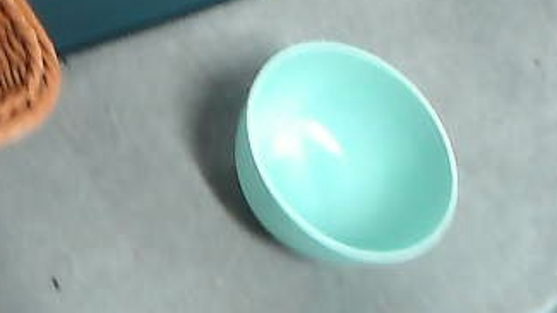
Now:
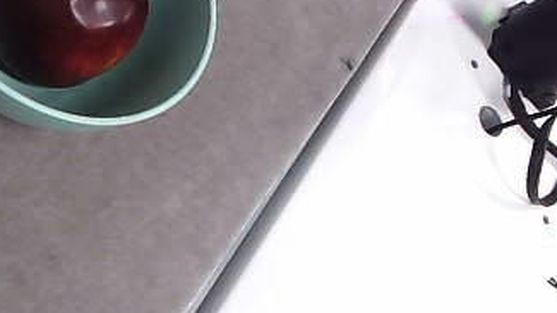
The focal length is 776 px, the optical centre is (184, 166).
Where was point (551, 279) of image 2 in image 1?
out of view
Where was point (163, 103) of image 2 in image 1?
[405, 254]
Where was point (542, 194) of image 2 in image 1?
out of view
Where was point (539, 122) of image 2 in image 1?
out of view
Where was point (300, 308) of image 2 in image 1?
out of view
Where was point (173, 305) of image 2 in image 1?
out of view
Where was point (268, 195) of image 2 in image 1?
out of view
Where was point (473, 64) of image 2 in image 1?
out of view
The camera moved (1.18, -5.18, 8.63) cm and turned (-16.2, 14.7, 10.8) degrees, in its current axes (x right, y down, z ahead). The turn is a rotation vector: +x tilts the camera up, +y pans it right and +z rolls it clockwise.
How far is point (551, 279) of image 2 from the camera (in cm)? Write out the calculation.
Match in image 1: out of view, so can't triangulate
Estimated depth ≈ 46.6 cm
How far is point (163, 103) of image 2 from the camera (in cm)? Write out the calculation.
Match in image 1: (405, 254)
Lens distortion: small
Corrected for the turn = (405, 254) rotated by (16.2, -14.7, -10.8) degrees = (193, 10)
Shift in y = 10 - 103 = -93 px
Pixels from centre = 10 - 166 = -156 px
Depth = (focal length × move down - pixels from centre × move ahead) / shift = (776 × (-5.18) - (-156) × 8.63) / (-93) = (-4019.68 - (-1346.28)) / (-93) = -2673.4 / (-93) = 28.7 cm
